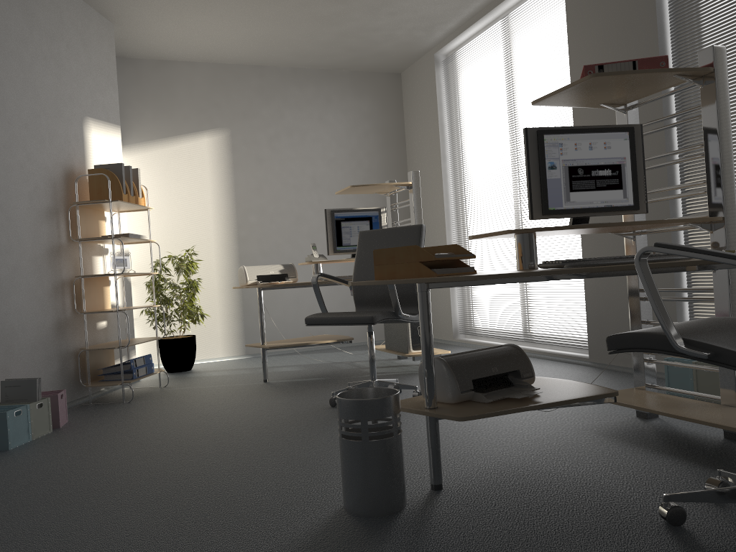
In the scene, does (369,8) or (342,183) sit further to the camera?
(342,183)

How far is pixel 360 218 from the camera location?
5208mm

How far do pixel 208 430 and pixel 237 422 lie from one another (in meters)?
0.20

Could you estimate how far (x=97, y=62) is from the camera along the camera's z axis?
16.5ft

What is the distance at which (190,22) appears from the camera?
5404mm

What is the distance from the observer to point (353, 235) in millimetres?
5191

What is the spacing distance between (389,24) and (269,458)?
14.2 ft

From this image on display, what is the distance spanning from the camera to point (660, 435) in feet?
8.78

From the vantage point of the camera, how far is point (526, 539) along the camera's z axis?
1.75 m

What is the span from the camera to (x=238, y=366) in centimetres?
579

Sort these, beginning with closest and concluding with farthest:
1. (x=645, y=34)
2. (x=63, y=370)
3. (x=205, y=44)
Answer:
(x=645, y=34), (x=63, y=370), (x=205, y=44)

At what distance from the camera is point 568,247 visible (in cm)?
497

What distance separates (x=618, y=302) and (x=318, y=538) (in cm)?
307

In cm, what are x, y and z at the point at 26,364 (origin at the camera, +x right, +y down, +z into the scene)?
(-209, 54, 391)

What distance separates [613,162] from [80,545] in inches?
93.8

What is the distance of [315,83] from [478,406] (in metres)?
5.33

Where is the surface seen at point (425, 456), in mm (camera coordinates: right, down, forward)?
(233, 736, 2595)

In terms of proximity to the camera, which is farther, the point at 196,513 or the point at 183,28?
the point at 183,28

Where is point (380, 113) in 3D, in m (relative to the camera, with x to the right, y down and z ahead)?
(0.14, -1.80, 7.06)

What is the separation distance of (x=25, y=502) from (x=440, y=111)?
5.18 meters

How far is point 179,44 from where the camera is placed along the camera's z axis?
586 centimetres

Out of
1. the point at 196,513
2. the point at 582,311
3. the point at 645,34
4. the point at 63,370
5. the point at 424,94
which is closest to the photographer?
the point at 196,513

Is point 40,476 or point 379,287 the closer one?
point 40,476
